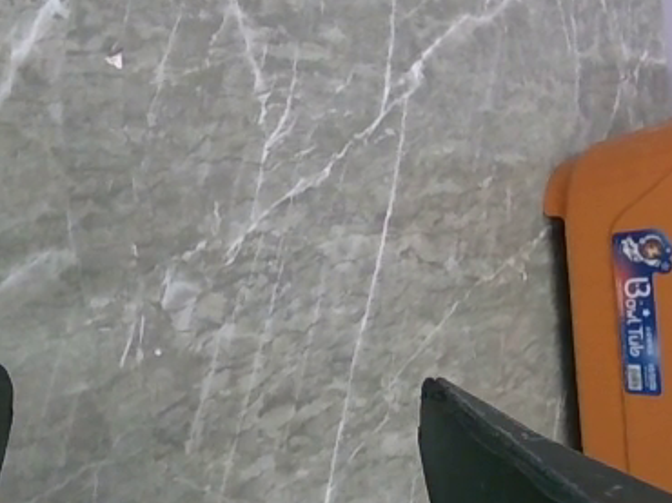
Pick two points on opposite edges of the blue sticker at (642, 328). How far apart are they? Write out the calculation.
Real size: about 11.9 cm
Endpoints: (642, 231), (642, 394)
Size in the image = 394 - 231 = 163 px
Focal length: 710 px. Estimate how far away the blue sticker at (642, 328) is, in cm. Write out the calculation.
Depth = focal length * real size / size in the image = 710 * 11.9 / 163 = 51.8 cm
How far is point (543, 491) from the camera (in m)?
0.090
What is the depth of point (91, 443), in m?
0.368
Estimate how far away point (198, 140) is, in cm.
40.9
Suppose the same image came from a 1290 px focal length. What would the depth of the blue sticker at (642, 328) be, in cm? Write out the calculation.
Depth = focal length * real size / size in the image = 1290 * 11.9 / 163 = 94.2 cm
